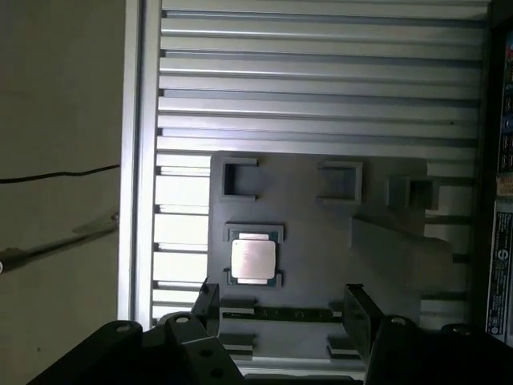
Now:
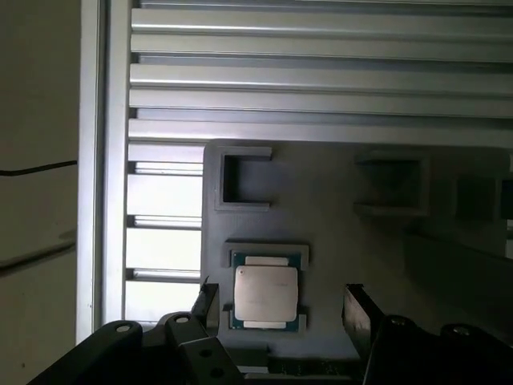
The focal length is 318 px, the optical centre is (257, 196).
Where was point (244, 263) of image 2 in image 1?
[238, 238]
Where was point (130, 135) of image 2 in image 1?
[158, 147]
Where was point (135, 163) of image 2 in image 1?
[161, 167]
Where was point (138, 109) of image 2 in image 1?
[163, 128]
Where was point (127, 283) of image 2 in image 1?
[155, 253]
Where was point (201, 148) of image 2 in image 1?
[209, 157]
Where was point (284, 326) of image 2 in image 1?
[265, 282]
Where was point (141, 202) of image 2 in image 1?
[165, 195]
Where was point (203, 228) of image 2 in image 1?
[209, 214]
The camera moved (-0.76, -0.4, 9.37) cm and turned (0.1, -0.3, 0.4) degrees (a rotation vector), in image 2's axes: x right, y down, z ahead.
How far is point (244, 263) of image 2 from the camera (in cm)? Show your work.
Same point in image 1: (238, 238)
Lens distortion: small
Without the rotation = (238, 238) rotated by (-0.1, 0.3, -0.4) degrees = (240, 239)
Shift in y = 239 - 263 = -24 px
Pixels from centre = 239 - 196 = 43 px
Depth = (focal length * move down - pixels from centre * move ahead) / shift = (318 * (-0.4) - 43 * 9.37) / (-24) = (-127.2 - 402.91) / (-24) = -530.11 / (-24) = 22.1 cm
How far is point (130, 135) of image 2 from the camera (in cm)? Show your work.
Same point in image 1: (158, 147)
Lens distortion: small
Without the rotation = (158, 147) rotated by (-0.1, 0.3, -0.4) degrees = (160, 148)
Shift in x = 160 - 130 = 30 px
Pixels from centre = 160 - 257 = -97 px
Depth = (focal length * move right - pixels from centre * move ahead) / shift = (318 * (-0.76) - (-97) * 9.37) / 30 = (-241.68 - (-908.89)) / 30 = 667.21 / 30 = 22.2 cm
